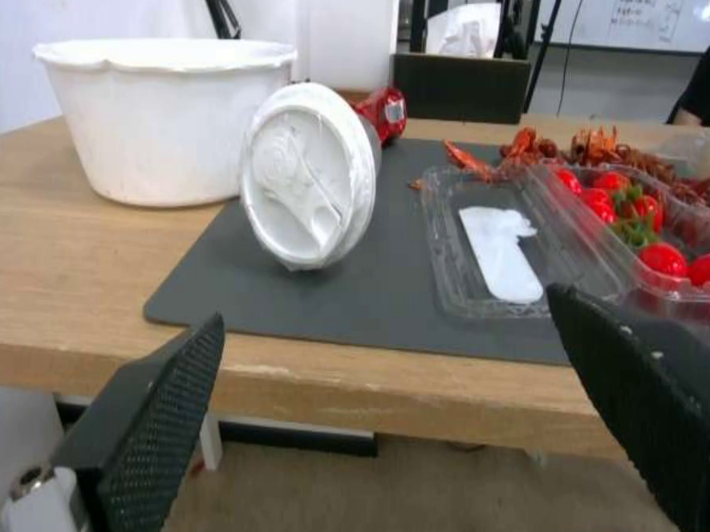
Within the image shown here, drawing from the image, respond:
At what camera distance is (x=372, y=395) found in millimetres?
194

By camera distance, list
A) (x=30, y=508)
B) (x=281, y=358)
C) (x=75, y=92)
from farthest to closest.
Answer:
(x=75, y=92)
(x=281, y=358)
(x=30, y=508)

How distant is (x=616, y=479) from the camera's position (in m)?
1.073

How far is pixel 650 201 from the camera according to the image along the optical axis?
12.00 inches

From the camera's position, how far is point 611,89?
2506mm

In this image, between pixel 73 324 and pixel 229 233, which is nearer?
pixel 73 324

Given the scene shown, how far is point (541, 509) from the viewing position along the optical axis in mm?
992

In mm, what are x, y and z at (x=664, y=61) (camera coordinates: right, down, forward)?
(1900, -944, 2412)

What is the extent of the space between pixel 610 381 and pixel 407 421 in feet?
0.388

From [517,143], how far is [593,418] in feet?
0.981

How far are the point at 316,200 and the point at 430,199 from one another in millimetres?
148

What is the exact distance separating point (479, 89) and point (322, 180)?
514 mm

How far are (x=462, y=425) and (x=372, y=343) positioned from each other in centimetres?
5.7

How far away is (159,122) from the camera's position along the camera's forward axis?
0.301 m

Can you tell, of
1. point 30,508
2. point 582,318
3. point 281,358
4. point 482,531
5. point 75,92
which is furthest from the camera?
point 482,531

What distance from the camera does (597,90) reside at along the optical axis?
2.513 meters

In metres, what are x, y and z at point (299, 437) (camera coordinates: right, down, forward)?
(-0.158, 0.364, 1.092)

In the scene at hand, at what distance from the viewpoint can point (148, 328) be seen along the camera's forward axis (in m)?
0.227

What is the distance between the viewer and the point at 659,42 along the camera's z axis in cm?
225.1

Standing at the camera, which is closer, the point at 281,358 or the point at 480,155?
the point at 281,358

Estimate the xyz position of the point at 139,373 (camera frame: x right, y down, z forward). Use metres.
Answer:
(-0.047, 0.018, 0.083)

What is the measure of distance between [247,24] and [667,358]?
798 millimetres

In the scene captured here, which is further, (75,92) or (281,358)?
(75,92)
